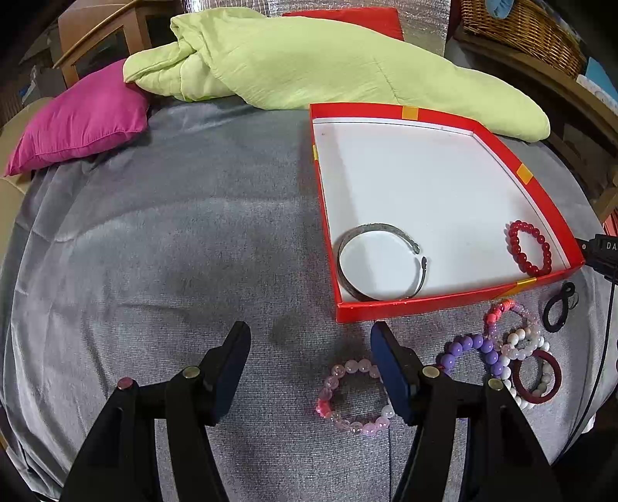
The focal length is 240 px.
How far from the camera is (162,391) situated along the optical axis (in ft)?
0.22

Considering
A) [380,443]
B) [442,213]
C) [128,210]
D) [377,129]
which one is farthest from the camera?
[377,129]

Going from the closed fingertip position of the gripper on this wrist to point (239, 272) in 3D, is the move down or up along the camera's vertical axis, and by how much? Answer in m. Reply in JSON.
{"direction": "up", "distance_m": 0.029}

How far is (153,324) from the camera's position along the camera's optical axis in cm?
14.4

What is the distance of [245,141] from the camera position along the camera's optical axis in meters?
0.27

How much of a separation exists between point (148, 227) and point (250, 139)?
0.17 m

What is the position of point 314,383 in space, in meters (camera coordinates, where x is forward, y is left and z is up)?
(0.125, -0.003, -0.069)

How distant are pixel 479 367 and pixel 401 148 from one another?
235 mm

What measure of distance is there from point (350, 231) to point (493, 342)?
0.14 metres

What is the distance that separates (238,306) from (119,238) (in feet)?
0.56

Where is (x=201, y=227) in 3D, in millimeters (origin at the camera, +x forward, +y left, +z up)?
(194, 96, 33)

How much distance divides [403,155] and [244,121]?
0.24 metres

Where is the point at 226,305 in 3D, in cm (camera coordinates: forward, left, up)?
(15.4, 5.6, -2.7)

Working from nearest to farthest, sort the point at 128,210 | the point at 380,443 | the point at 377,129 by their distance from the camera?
the point at 380,443, the point at 128,210, the point at 377,129

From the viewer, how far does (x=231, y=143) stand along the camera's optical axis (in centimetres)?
27.1

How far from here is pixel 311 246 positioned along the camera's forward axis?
0.18 metres

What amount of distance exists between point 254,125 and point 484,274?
1.112 ft

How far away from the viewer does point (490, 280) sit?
145 mm

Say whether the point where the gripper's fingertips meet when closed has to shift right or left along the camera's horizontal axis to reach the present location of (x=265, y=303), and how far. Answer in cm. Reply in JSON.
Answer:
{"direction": "left", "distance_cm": 2.8}

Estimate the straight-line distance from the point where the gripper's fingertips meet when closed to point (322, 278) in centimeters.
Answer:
4.2

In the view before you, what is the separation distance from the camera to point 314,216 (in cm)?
19.5

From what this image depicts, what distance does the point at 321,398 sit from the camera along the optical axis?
11.7cm

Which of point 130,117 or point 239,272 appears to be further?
point 130,117

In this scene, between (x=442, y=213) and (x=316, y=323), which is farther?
(x=442, y=213)

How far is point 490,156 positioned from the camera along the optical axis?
9.45 inches

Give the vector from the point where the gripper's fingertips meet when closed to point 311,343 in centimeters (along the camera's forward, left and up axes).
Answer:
(0.7, -0.2, -1.3)

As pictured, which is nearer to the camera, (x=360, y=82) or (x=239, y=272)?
(x=239, y=272)
